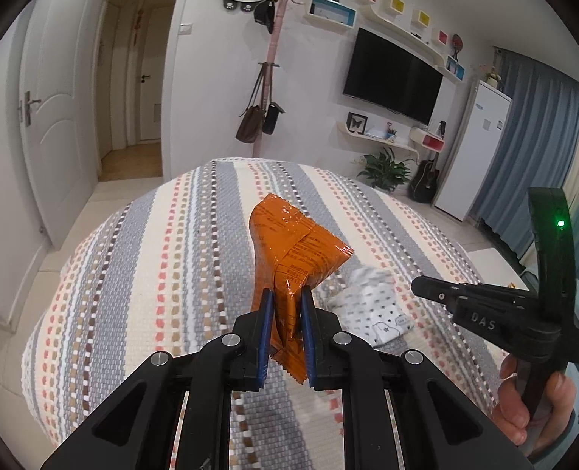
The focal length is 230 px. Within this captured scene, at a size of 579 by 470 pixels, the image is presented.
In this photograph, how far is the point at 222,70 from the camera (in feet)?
4.12

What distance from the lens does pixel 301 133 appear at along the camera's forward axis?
5.652 feet

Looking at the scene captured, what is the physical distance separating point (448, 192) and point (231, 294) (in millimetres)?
2797

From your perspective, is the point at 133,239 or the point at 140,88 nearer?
the point at 133,239

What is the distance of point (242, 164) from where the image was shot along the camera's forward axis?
40.1 centimetres

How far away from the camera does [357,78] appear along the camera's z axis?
4.779 feet

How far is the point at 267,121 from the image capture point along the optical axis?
1.36 m

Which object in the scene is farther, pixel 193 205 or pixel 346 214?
pixel 346 214

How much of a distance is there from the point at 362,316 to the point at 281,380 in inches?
3.71

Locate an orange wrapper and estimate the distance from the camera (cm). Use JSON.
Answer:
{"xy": [292, 252], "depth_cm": 12.7}

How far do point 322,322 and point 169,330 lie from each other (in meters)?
0.14

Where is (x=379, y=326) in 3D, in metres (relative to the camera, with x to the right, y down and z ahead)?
(0.082, 0.084, 0.190)

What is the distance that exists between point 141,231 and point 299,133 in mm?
1713

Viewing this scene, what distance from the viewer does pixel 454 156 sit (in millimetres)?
1992

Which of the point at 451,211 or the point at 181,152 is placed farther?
the point at 451,211

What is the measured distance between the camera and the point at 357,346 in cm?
7.0

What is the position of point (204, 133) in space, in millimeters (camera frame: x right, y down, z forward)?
(-629, -748, 1522)

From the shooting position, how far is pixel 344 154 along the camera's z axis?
6.363ft
